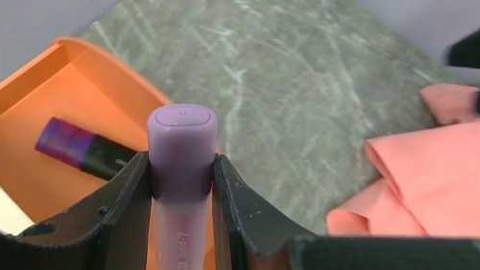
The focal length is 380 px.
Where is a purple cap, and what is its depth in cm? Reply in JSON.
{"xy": [65, 142], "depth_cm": 24.5}
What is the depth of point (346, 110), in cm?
52.7
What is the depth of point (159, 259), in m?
0.18
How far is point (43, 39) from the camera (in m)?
0.45
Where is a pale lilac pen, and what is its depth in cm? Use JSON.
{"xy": [182, 131], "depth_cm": 12.0}
